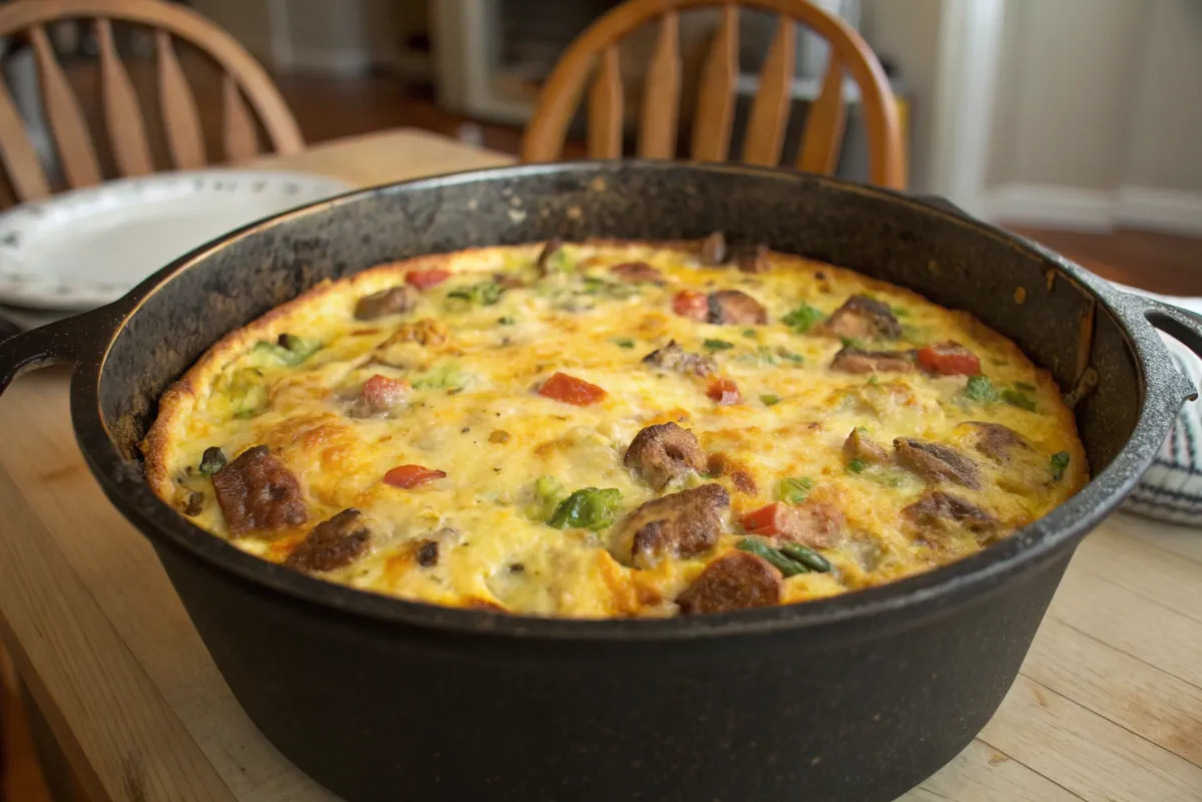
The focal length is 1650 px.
[request] From where this photo was taken, how far away is the green herb garnish @ 771,556? A rough figure will do.
[reply] Relative to the camera, the green herb garnish @ 771,556 sits at a depth of 0.47 m.
[request] Give me the depth of the pot rim. A rough figure will do.
[reply] Relative to the camera, the pot rim sits at a depth of 0.37 m.
[request] Is the browned sausage chunk @ 732,585 at less than 0.22 m from the camera? True or false?
[reply] False.
